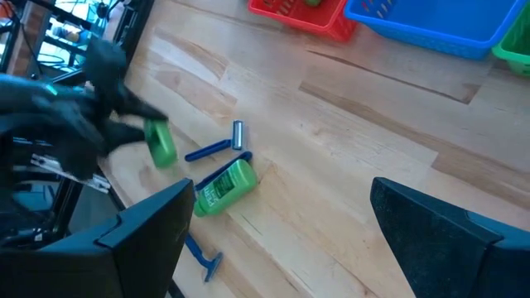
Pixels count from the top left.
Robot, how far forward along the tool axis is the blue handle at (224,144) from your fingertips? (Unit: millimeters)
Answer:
237 millimeters.
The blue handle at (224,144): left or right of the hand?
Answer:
Left.
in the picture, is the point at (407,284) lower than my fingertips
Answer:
Yes.
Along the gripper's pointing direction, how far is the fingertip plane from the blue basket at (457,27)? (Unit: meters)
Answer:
0.150 meters.
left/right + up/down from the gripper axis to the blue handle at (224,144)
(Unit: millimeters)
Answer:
Left 63 millimeters / down 63 millimeters.
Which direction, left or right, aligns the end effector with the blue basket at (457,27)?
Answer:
Right.
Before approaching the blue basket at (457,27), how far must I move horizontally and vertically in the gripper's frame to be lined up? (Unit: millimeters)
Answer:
Right 151 millimeters / up 72 millimeters.
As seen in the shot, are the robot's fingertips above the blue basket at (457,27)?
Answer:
No.
